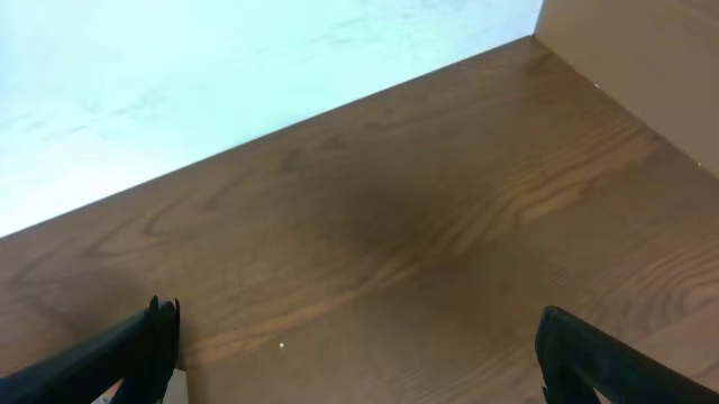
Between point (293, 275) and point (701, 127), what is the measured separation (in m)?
0.607

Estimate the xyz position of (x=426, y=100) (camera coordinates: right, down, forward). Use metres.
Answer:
(0.128, -0.183, 0.665)

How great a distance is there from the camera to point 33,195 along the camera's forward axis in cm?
58.2

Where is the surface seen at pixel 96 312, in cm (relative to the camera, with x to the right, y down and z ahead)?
(-37.1, 16.0, 51.4)

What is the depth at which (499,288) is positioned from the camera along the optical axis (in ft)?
1.511

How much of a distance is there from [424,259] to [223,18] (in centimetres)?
43.5

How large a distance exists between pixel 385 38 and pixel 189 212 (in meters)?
0.440

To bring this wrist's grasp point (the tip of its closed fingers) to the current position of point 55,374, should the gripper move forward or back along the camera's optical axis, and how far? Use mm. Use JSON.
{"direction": "back", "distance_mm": 34}

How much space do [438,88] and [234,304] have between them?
511 mm

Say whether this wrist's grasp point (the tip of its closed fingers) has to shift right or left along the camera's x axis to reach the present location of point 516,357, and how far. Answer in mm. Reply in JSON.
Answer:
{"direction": "right", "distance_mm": 184}

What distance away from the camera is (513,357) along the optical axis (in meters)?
0.416

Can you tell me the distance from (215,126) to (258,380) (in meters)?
0.408

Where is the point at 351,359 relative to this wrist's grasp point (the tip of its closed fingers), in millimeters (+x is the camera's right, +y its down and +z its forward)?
(-6, 157, 343)

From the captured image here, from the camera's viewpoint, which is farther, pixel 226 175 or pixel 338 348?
pixel 226 175

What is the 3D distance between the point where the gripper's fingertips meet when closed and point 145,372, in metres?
0.050

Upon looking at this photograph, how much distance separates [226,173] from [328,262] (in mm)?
256

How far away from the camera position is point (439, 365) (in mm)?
421

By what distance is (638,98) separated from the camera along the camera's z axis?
0.575m

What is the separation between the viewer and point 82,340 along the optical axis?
0.493 m

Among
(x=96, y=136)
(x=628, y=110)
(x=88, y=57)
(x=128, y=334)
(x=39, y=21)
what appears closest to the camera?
(x=128, y=334)

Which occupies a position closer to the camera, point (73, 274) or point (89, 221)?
point (73, 274)

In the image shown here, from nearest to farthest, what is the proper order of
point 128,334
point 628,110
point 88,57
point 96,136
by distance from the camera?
1. point 128,334
2. point 88,57
3. point 96,136
4. point 628,110

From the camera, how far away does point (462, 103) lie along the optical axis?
0.650 meters

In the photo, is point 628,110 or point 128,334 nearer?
point 128,334

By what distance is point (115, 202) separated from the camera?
0.623 metres

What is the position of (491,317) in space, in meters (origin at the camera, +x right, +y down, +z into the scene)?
(0.165, 0.143, 0.444)

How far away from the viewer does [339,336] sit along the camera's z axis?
1.490 ft
